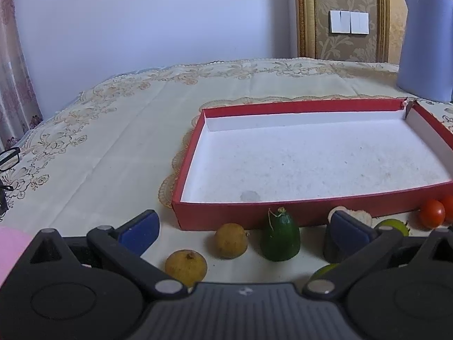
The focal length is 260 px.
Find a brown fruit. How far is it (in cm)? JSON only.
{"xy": [231, 242], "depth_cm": 17.7}
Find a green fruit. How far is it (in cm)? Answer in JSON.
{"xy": [280, 242], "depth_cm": 17.5}
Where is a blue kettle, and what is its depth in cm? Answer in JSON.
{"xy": [431, 70], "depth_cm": 40.1}
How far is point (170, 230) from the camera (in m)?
0.213
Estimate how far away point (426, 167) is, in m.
0.252
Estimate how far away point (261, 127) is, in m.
0.353
